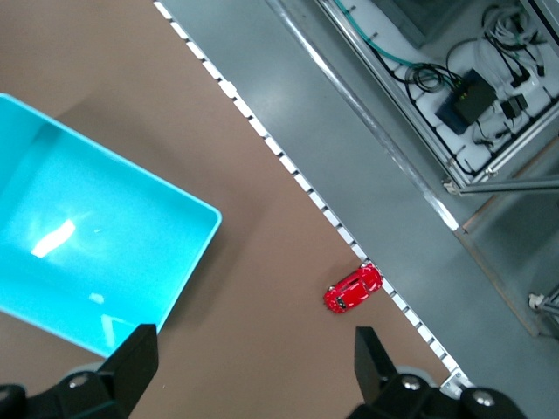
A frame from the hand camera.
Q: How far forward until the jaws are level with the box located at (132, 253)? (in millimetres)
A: That'd be 372 millimetres.
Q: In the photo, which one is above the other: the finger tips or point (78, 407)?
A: In the photo, the finger tips are above point (78, 407).
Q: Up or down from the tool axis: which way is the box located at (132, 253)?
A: Go down.
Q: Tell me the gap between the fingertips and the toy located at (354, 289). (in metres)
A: Distance is 0.421 metres.
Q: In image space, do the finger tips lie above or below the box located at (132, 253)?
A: The finger tips appear below the box located at (132, 253) in the photo.
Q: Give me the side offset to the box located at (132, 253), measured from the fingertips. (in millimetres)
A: 224 millimetres to the left, approximately.
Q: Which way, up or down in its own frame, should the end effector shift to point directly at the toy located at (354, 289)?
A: Go down.
